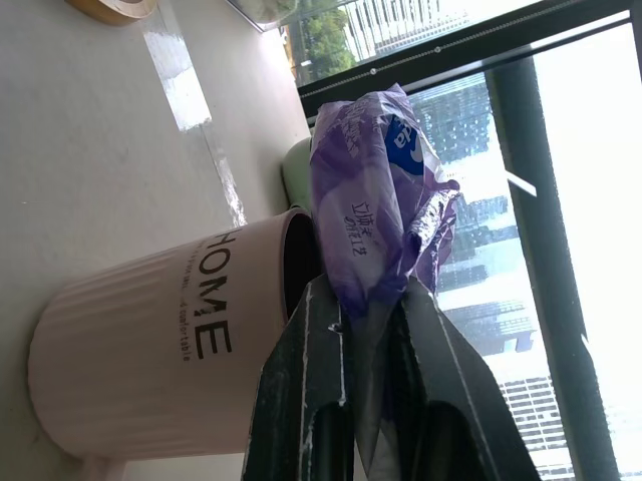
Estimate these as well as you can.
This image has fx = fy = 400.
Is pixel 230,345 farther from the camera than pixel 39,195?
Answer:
no
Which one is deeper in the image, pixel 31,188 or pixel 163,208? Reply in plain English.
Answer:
Farther: pixel 163,208
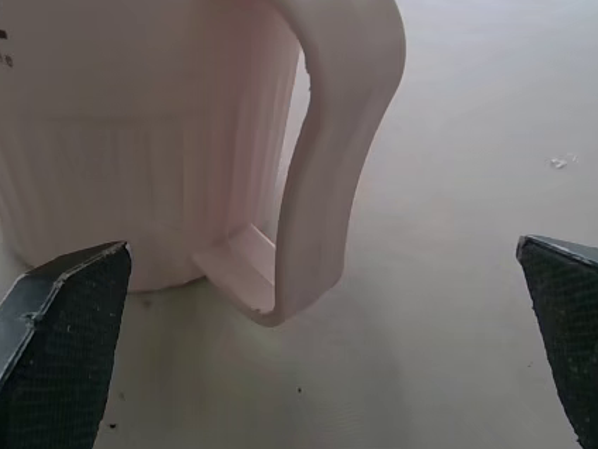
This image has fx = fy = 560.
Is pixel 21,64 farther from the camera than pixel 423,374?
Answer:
no
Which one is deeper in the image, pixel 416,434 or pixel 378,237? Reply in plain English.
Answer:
Farther: pixel 378,237
